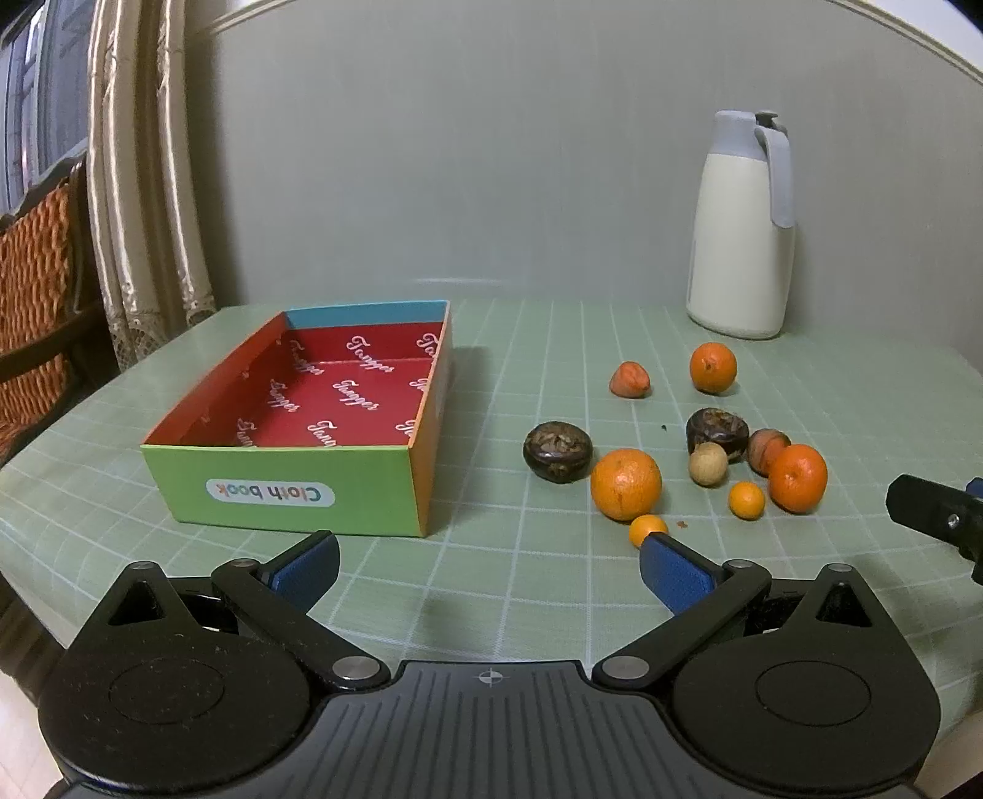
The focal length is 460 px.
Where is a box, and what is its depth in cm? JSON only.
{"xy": [315, 428], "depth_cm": 33.1}
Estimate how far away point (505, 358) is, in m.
0.439
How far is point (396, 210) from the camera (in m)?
0.608
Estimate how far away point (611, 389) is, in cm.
37.2
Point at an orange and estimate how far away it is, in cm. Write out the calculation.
Position in the image: (626, 478)
Opposite edges: (593, 499), (658, 468)
Apparent span = √((658 - 593)² + (499 - 468)²) = 72 px
Actual span ≈ 3.9 cm
Distance = focal length × actual span / apparent span = 460 × 3.9 / 72 = 24.9 cm
